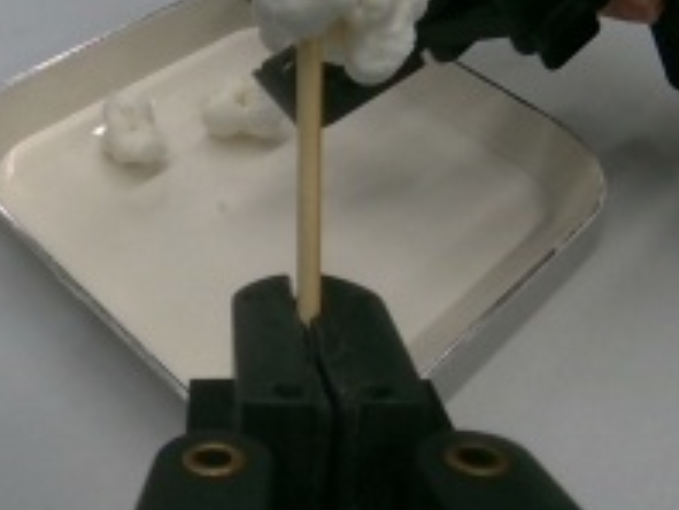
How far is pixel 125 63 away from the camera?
0.246m

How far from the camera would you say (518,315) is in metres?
0.218

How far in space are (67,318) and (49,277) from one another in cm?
1.5

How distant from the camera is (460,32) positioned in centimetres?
19.1

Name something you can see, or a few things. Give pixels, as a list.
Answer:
- thin wooden skewer (308, 177)

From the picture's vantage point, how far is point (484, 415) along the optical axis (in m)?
0.194

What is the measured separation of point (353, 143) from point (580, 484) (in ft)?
0.404

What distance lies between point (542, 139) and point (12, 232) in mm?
165

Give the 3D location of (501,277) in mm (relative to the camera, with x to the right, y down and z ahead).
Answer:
(45, 7, 223)

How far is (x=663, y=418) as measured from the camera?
8.04 inches

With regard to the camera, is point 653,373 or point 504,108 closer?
point 653,373

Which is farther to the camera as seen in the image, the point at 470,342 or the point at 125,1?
the point at 125,1

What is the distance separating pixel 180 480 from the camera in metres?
0.066

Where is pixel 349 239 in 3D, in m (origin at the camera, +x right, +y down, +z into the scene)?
(0.002, -0.004, 0.223)

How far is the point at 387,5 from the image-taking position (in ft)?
0.349

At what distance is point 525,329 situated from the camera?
21.5 centimetres

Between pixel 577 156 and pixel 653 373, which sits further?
pixel 577 156

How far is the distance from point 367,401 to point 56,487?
11.3 centimetres
